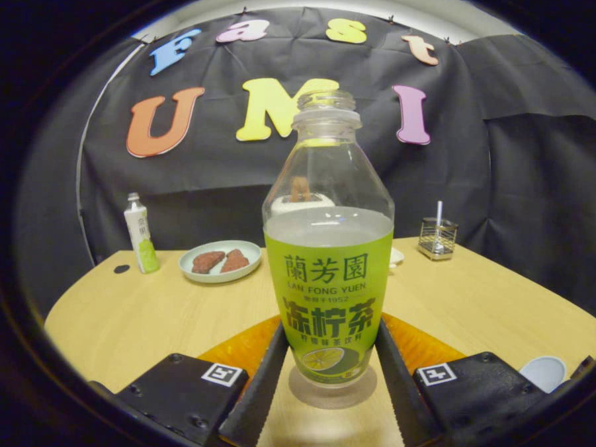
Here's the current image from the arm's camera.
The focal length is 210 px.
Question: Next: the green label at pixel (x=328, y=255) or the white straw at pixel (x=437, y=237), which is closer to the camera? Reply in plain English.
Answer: Between the green label at pixel (x=328, y=255) and the white straw at pixel (x=437, y=237), the one that comes first in depth is the green label.

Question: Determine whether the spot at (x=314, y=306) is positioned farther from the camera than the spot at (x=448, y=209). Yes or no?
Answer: no

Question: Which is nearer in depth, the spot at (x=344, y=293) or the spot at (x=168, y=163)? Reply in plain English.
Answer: Of the spot at (x=344, y=293) and the spot at (x=168, y=163), the shallower in depth is the spot at (x=344, y=293).

